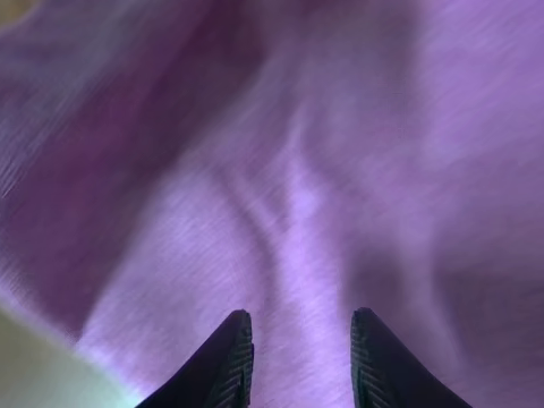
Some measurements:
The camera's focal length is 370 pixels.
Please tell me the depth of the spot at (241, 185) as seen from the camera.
6.1 in
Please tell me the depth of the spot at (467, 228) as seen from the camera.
4.9 in
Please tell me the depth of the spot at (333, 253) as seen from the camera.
5.5 in
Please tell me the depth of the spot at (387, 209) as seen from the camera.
5.3 in
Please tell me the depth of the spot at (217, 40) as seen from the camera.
6.5 in
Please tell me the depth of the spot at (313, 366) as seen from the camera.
5.4 in
